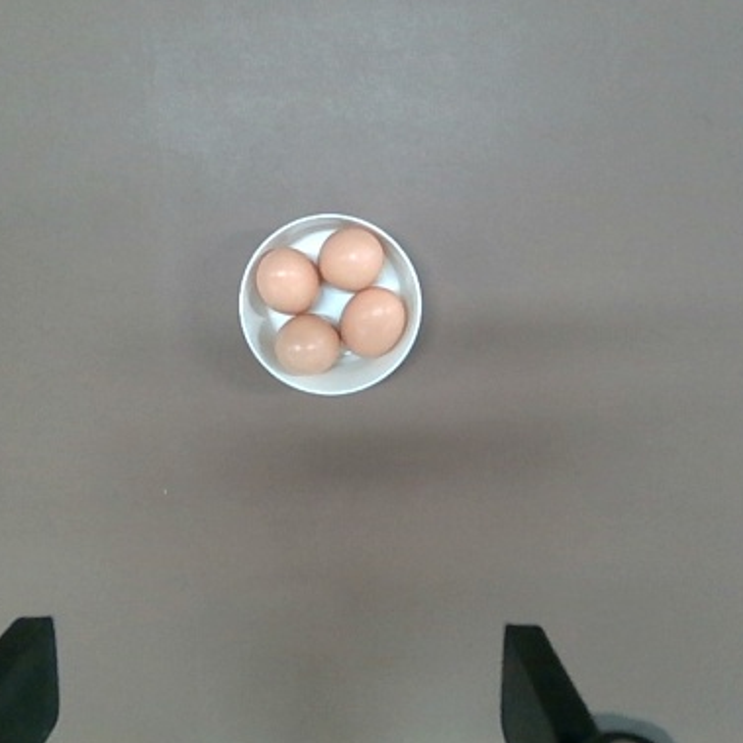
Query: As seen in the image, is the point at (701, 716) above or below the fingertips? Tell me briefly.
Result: In the image, the point at (701, 716) is below the fingertips.
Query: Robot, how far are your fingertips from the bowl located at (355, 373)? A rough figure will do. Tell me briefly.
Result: My estimate: 35 centimetres.
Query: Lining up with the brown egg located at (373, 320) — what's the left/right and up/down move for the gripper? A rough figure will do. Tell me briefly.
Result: The move is 4 centimetres right and 5 centimetres up.
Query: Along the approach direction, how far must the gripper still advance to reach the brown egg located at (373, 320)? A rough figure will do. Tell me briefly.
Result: Around 33 centimetres to go.
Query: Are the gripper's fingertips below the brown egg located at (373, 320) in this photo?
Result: Yes.
